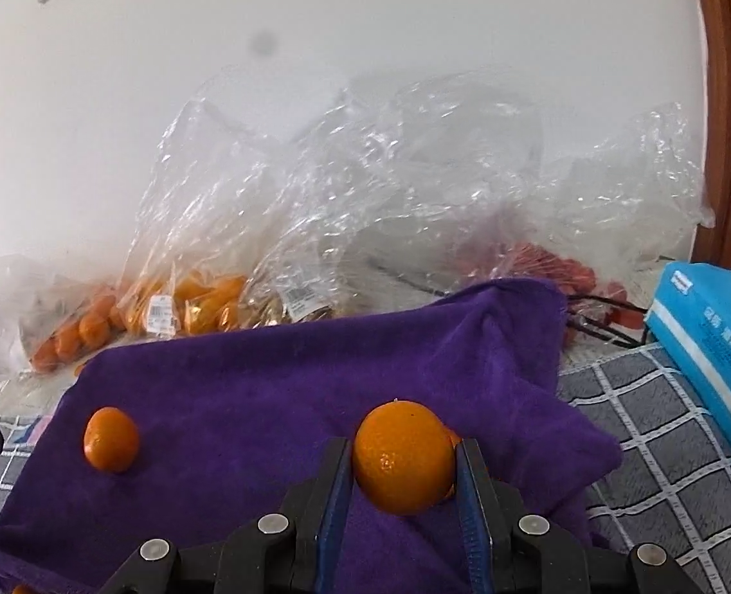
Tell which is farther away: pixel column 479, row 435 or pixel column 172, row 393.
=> pixel column 172, row 393
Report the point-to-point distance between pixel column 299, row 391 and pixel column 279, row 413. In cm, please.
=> 2.2
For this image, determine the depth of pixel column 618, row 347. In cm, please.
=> 23.9
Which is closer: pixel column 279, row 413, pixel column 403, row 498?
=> pixel column 403, row 498
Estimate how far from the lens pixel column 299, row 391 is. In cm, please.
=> 25.8
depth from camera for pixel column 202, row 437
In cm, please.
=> 23.2
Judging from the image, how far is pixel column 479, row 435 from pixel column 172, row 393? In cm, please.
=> 22.3
